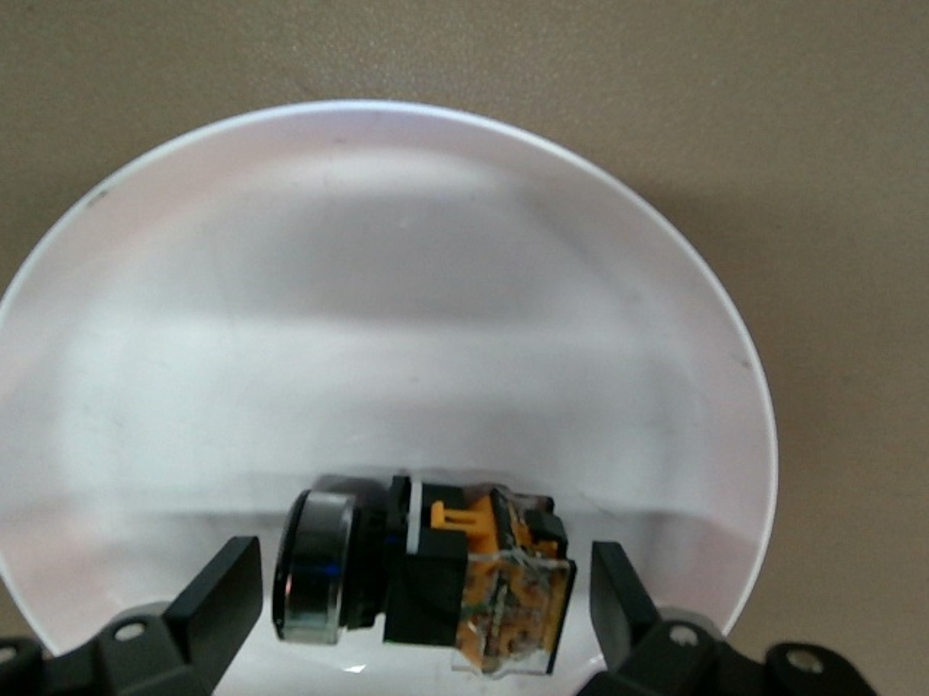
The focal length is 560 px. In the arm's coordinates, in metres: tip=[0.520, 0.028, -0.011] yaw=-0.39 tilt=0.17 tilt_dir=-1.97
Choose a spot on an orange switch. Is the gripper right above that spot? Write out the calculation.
Orange switch: at (437, 573)
Going straight down, the gripper lands at: (431, 554)
Gap right in the picture ≈ 0.003 m
Gap up in the picture ≈ 0.021 m (measured parallel to the ground, though from here the point appears below the landing spot)
Picture right, in the arm's axes = (cos(yaw), sin(yaw)) = (cos(-0.39), sin(-0.39)) = (0.925, -0.380)
Picture up, in the arm's axes = (-sin(yaw), cos(yaw)) = (0.380, 0.925)
Move = gap right · picture right + gap up · picture up = 0.003 · (0.925, -0.380) + 0.021 · (0.380, 0.925) = (0.011, 0.018) m
Goal = tip + move = (0.520, 0.028) + (0.011, 0.018) = (0.531, 0.046) m
Length of the move = √(0.011² + 0.018²) = 0.021 m
Lined up (within 0.02 m)? 0.021 ≥ 0.02, so no
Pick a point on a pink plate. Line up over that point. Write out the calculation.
Pink plate: at (379, 290)
Going straight down, the gripper lands at: (431, 554)
Gap right in the picture ≈ -0.009 m
Gap up in the picture ≈ 0.080 m
Picture right, in the arm's axes = (cos(yaw), sin(yaw)) = (cos(-0.39), sin(-0.39)) = (0.925, -0.380)
Picture up, in the arm's axes = (-sin(yaw), cos(yaw)) = (0.380, 0.925)
Move = gap right · picture right + gap up · picture up = -0.009 · (0.925, -0.380) + 0.080 · (0.380, 0.925) = (0.022, 0.077) m
Goal = tip + move = (0.520, 0.028) + (0.022, 0.077) = (0.542, 0.105) m
Length of the move = √(0.022² + 0.077²) = 0.080 m
Lined up before the move (within 0.02 m)? 0.080 ≥ 0.02, so no
